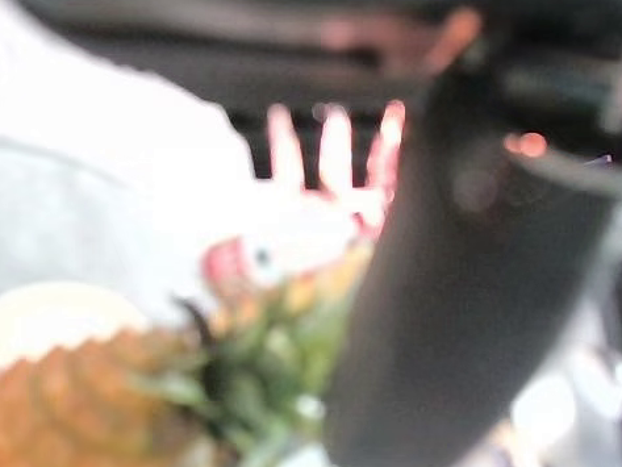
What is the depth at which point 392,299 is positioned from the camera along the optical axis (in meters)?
0.075

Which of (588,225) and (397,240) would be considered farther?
(397,240)

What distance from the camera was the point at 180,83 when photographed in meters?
0.066

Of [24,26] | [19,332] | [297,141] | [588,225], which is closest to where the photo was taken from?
[588,225]

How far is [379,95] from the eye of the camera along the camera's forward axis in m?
0.069

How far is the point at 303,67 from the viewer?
6.1cm

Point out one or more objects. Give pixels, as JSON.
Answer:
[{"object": "pineapple", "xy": [33, 424]}]

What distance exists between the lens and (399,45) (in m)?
0.055

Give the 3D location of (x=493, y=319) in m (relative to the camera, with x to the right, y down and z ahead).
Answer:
(0.031, 0.014, 0.066)

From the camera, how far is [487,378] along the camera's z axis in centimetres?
7.3

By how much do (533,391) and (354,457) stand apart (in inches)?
1.93

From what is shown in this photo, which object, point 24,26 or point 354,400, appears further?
point 24,26

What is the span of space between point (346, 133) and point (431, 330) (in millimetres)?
58

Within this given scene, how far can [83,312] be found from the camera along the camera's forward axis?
25.5 cm

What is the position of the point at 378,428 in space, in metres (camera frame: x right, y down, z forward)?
(0.016, 0.045, 0.093)

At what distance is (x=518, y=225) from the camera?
2.17 inches

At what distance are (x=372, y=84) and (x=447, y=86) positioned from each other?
13 millimetres

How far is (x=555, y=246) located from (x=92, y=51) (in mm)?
73
